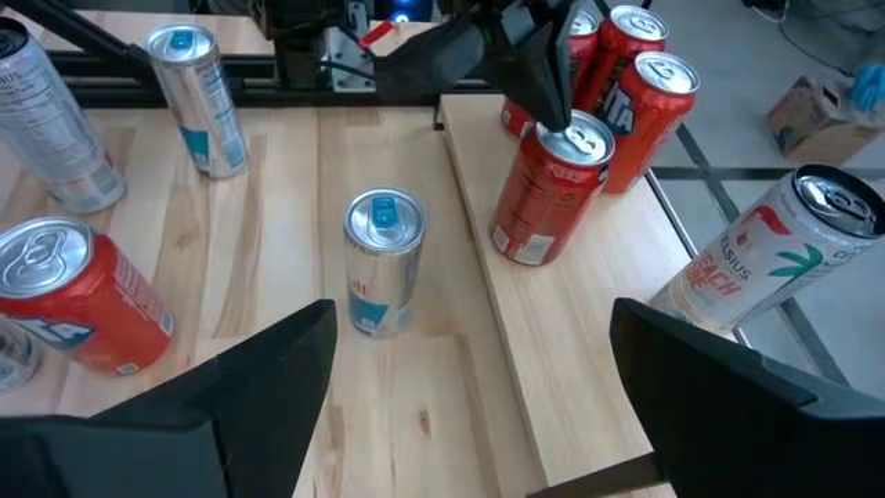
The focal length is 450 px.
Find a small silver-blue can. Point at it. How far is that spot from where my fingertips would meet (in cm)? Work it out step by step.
Where the fingertips would meet: at (483, 321), depth ≈ 10.9 cm
Small silver-blue can: at (380, 263), depth ≈ 28.0 cm
Forward = object depth - fingertip depth = 28.0 - 10.9 = 17.1 cm
Right of the fingertips ≈ -4.7 cm
Down from the fingertips ≈ -0.7 cm
Total distance = √(forward² + right² + down²) = √(17.1² + (-4.7)² + (-0.7)²) = 17.7 cm
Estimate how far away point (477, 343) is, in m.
0.386
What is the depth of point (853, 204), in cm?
25.0
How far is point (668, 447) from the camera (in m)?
0.085
